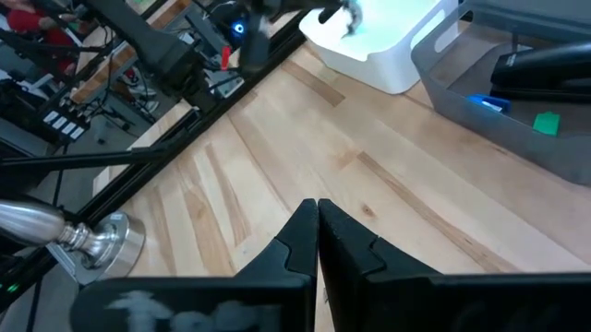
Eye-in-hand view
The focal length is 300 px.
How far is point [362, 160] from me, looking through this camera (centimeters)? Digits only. 37.2
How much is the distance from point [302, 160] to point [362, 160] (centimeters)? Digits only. 8.9
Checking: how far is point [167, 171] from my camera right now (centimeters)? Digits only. 58.5
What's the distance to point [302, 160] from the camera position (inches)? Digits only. 16.7
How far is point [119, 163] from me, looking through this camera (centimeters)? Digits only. 55.5
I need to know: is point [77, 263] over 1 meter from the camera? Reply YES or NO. NO
